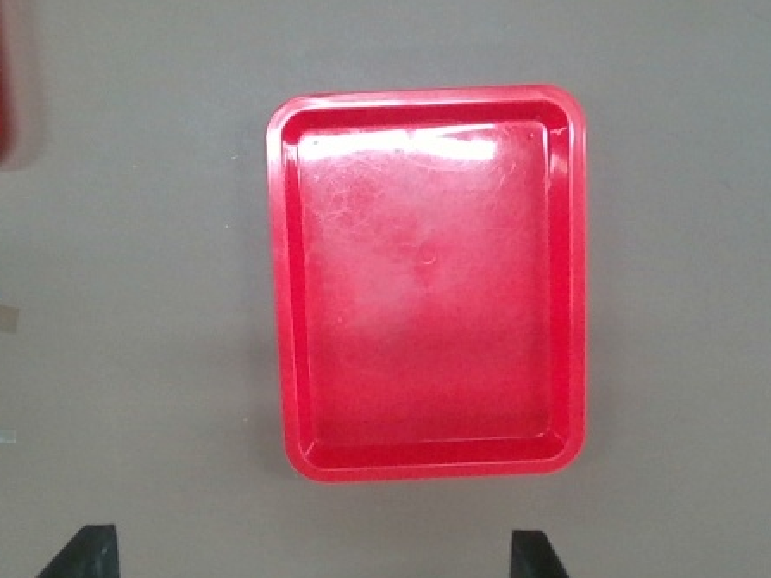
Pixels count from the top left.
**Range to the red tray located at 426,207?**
Roughly 58.7 centimetres.

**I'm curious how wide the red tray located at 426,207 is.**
Maybe 26.4 centimetres.

